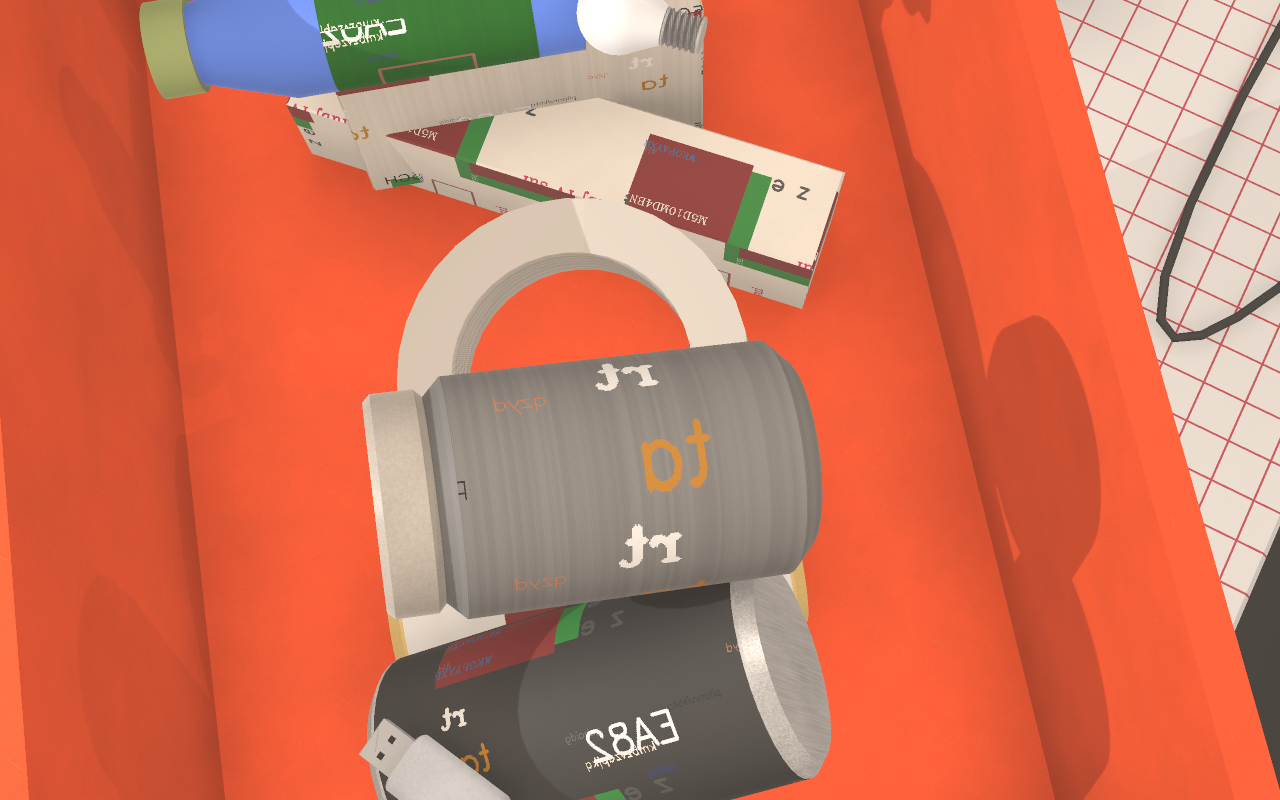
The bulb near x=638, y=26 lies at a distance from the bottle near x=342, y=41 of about 90mm.
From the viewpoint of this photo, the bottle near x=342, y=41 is 461mm away.
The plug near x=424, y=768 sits 415mm from the camera.
